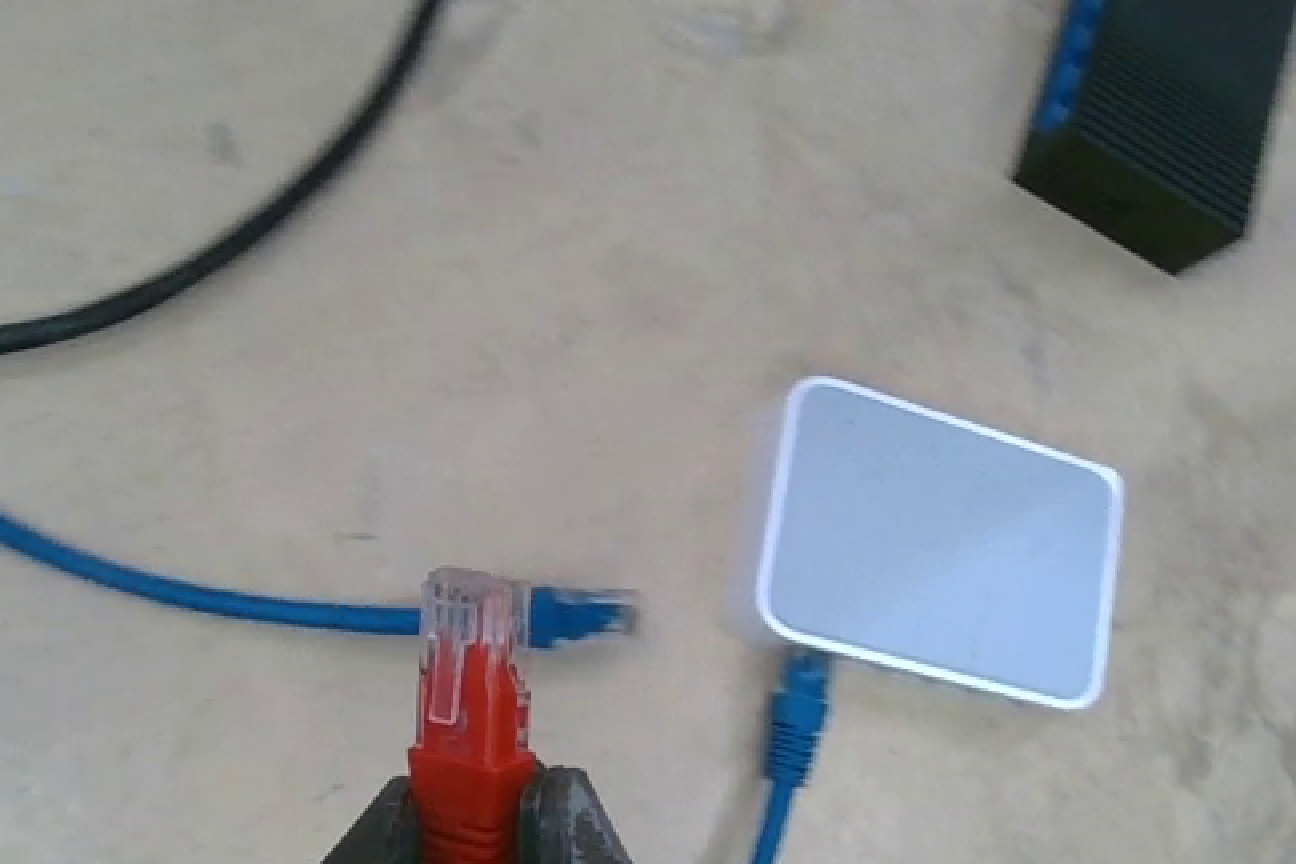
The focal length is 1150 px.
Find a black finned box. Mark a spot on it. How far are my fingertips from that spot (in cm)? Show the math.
Where the fingertips would meet: pixel (491, 790), depth ≈ 14.8 cm
Black finned box: pixel (1145, 145), depth ≈ 32.7 cm
Ahead = object depth − fingertip depth = 32.7 − 14.8 = 17.9 cm
Right of the fingertips ≈ 17.8 cm
Down from the fingertips ≈ -15.6 cm
Total distance = √(ahead² + right² + down²) = √(17.9² + 17.8² + (-15.6)²) = 29.7 cm
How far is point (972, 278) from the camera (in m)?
0.338
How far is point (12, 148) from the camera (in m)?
0.266
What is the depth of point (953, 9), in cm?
34.8
